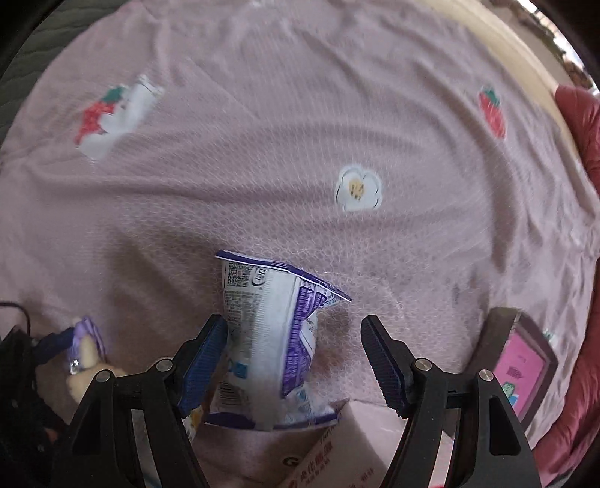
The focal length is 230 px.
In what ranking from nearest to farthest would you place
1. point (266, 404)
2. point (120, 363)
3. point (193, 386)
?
point (193, 386), point (266, 404), point (120, 363)

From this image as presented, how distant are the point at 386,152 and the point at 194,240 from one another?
0.449ft

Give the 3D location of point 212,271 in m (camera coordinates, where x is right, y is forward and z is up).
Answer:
(-0.047, 0.126, -0.008)

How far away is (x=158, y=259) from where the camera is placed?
0.121 metres

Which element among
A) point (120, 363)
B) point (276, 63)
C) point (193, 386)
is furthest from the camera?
point (276, 63)

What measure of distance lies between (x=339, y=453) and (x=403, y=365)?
73 mm

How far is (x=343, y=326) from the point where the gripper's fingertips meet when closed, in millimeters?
28

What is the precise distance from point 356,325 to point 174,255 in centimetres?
11.6

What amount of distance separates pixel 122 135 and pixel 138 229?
0.082 metres

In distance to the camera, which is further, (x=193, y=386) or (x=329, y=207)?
(x=329, y=207)

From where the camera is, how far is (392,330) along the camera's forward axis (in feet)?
0.439

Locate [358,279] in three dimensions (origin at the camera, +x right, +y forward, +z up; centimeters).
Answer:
(3.7, 13.4, -1.4)

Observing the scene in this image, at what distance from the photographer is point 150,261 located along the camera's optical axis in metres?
0.120

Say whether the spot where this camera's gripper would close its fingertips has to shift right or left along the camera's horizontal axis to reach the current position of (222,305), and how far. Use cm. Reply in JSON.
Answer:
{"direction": "left", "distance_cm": 4.3}

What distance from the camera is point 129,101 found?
12.2cm

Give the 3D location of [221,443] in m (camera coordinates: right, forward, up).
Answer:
(-0.054, 0.120, -0.134)

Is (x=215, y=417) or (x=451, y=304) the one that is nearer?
(x=215, y=417)

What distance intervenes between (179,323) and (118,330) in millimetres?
52

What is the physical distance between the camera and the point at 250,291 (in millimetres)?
105

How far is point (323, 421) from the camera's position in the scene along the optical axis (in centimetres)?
10.5

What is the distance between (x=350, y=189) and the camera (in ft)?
0.443

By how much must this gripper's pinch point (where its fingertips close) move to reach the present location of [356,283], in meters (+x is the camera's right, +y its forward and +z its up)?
(0.034, 0.005, 0.021)

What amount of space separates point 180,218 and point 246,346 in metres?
0.081

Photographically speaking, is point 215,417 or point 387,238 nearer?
point 215,417

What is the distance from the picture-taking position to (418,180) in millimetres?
140

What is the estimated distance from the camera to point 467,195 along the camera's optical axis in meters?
0.144

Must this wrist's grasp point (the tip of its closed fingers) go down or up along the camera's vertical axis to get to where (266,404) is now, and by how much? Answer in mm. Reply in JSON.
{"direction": "down", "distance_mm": 33}
